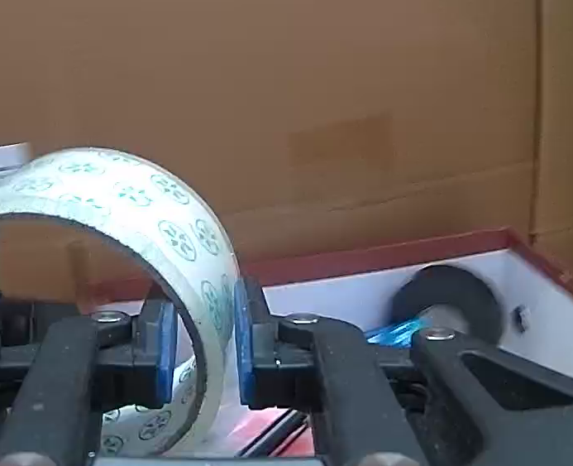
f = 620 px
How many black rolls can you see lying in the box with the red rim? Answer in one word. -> One
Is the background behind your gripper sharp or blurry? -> Somewhat blurry
distance from camera to the black tape roll at (x=449, y=298)? A rough figure will do. -> Roughly 0.36 metres
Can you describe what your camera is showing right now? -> A black gripper with blue pads holds a pale ring with a green printed pattern above a white-sided box with a dark red rim, with brown cardboard behind it.
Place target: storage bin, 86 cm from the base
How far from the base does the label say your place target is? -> The label says the place target is 86 cm from the base.
